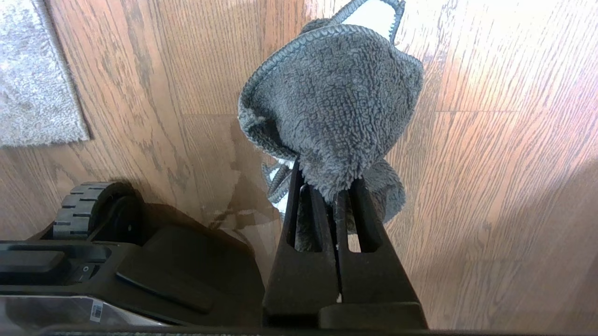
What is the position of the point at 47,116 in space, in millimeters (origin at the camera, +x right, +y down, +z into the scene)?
(-364, -68, 434)

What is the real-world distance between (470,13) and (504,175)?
0.885 ft

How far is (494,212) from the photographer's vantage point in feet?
1.752

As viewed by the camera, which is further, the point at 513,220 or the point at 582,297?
the point at 582,297

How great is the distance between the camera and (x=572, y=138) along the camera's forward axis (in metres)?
0.458

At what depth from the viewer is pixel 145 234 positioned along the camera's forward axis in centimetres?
54.1

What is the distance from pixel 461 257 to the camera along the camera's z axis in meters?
0.590

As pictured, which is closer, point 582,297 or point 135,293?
point 135,293

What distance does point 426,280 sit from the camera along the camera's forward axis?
625 mm

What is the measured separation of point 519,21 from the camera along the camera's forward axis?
38.8 cm

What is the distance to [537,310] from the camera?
2.145 ft

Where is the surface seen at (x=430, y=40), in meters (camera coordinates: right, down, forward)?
(0.178, -0.165, 0.404)

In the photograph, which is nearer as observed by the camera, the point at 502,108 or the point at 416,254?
the point at 502,108

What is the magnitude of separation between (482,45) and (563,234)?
1.331 ft

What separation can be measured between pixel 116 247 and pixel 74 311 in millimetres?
75

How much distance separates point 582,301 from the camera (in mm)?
632

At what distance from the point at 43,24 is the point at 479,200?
704 mm

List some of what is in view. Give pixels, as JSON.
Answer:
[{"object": "grey cloth", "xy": [327, 103]}]
